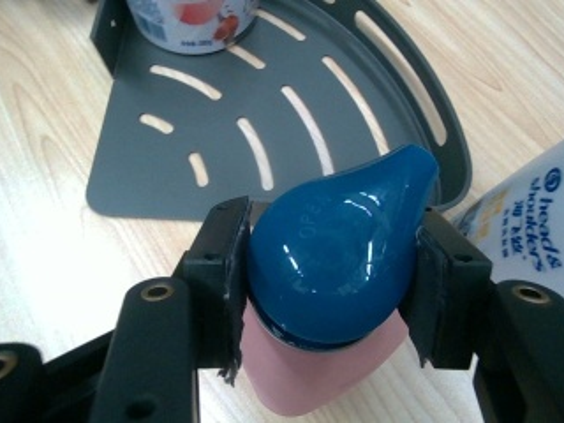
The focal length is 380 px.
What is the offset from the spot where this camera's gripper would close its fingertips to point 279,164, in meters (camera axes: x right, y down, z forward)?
(-0.010, -0.036, 0.135)

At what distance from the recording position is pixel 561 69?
287 mm

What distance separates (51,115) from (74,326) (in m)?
0.141

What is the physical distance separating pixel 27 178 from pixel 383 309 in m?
0.242

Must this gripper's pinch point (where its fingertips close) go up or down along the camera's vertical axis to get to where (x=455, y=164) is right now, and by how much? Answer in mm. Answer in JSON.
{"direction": "up", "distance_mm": 33}

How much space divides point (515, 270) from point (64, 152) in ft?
0.837

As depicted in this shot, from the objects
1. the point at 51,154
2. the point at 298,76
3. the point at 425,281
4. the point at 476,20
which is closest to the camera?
the point at 425,281

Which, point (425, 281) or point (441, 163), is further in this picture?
point (441, 163)

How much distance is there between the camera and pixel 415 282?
0.089m

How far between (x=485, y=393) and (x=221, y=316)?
0.166ft

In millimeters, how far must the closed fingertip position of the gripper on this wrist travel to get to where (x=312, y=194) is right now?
22

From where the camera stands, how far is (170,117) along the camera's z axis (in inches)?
10.08

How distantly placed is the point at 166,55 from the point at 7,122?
11.4 cm

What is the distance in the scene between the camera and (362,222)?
3.47 inches

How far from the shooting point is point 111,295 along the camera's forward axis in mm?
217

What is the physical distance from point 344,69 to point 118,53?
0.527 ft

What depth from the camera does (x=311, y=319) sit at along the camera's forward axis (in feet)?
0.274

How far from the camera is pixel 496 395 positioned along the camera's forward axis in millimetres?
66

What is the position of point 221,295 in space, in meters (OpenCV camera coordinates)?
(-0.012, 0.016, 0.075)

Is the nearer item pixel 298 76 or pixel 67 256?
pixel 67 256

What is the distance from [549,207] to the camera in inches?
4.54

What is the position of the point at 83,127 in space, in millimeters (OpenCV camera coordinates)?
(-131, -56, 252)

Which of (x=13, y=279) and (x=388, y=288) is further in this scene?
(x=13, y=279)

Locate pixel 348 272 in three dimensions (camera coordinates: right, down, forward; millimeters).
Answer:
(14, 13, 84)

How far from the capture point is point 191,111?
0.847 feet

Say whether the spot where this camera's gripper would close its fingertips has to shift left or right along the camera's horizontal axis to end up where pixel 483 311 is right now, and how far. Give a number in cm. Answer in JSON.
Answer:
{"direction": "right", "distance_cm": 3.1}

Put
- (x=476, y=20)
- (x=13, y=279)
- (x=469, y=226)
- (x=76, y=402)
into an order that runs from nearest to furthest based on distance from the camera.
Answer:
(x=76, y=402)
(x=469, y=226)
(x=13, y=279)
(x=476, y=20)
